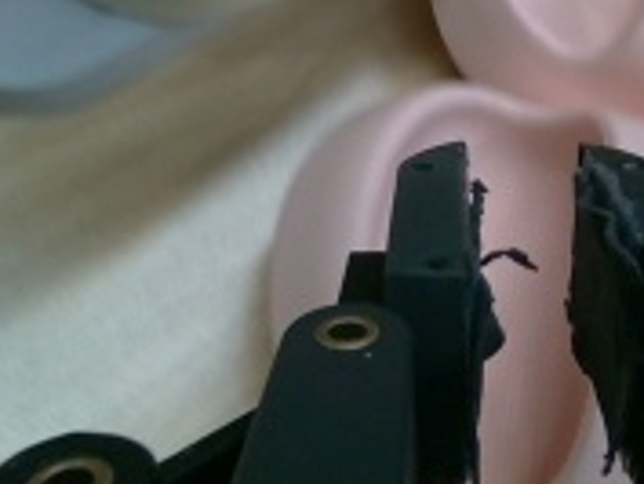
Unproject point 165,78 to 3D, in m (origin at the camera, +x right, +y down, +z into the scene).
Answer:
(-0.037, -0.040, 0.196)

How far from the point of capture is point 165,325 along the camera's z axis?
0.174m

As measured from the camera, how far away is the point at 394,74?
0.691 feet

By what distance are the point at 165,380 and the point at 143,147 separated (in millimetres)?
54

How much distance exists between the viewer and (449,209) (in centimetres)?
8.8

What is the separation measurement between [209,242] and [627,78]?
0.345 feet

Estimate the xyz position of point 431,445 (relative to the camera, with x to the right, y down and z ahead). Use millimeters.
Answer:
(11, 21, 80)

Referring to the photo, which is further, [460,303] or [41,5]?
[41,5]

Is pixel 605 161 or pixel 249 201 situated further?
pixel 249 201

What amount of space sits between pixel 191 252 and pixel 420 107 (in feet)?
0.200

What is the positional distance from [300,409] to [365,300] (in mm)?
24

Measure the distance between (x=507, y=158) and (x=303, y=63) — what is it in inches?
2.60

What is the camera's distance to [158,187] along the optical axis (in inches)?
7.28

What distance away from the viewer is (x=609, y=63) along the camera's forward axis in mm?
179

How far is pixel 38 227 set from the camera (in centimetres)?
17.6

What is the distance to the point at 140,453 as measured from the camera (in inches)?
2.55

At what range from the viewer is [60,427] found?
16.3 centimetres

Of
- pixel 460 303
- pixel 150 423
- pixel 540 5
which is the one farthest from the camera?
pixel 540 5

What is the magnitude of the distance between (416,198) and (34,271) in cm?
10.8

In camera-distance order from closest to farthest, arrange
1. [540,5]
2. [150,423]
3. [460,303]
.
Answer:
1. [460,303]
2. [150,423]
3. [540,5]

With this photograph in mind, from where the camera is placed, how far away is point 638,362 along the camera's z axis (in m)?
0.075

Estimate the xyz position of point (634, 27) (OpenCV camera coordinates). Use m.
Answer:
(0.075, -0.052, 0.178)
